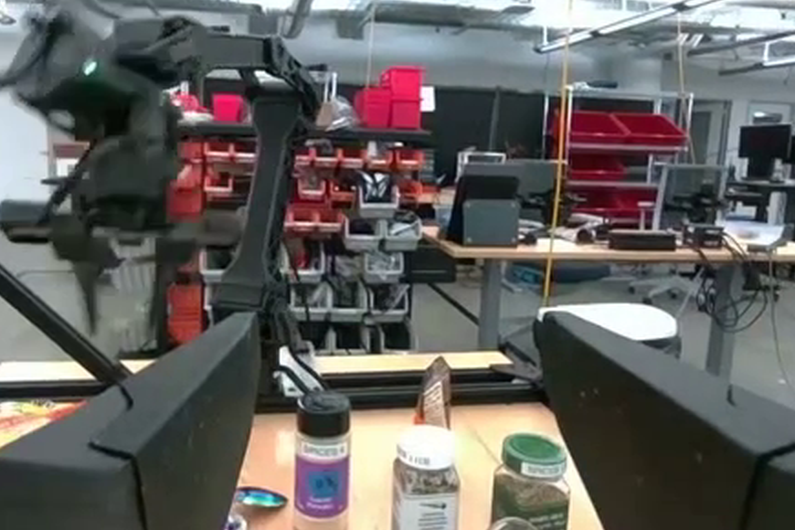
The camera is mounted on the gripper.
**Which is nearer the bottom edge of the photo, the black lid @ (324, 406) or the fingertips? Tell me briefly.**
The black lid @ (324, 406) is closer to the bottom edge than the fingertips.

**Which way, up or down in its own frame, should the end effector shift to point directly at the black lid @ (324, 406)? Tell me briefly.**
It's down.

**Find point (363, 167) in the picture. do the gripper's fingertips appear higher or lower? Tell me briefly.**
The gripper's fingertips are lower in the picture.

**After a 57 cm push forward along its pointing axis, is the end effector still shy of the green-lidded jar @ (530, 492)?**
no

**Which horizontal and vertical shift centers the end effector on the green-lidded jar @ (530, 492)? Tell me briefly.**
That's 12.2 cm to the right and 26.1 cm down.

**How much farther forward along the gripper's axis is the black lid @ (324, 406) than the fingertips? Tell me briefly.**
Around 30.3 cm to go.

